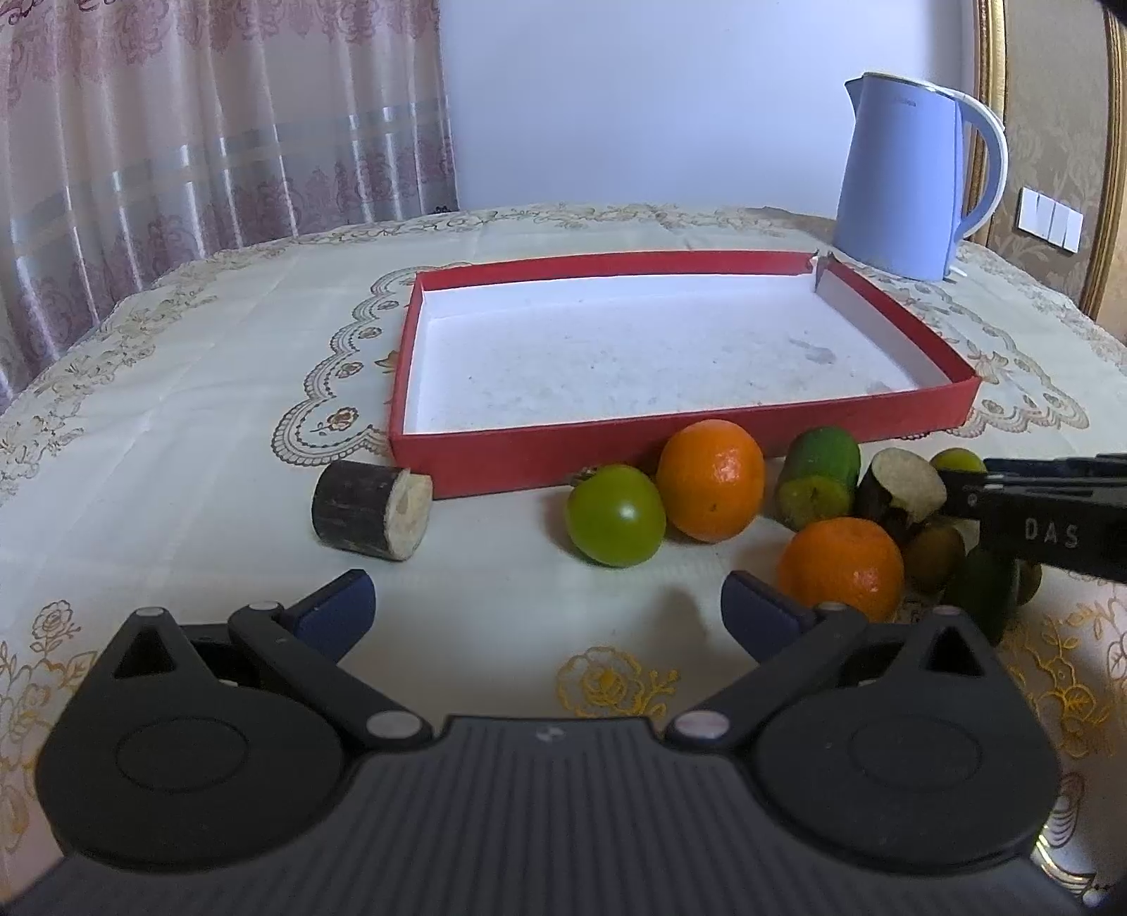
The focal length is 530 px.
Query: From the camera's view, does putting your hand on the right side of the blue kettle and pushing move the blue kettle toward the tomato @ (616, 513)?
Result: Yes
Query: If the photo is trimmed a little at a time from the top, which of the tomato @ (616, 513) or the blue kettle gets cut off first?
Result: The blue kettle
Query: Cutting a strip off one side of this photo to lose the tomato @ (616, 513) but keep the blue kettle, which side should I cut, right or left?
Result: Left
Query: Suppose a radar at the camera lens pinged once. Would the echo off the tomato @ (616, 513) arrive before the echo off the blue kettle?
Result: Yes
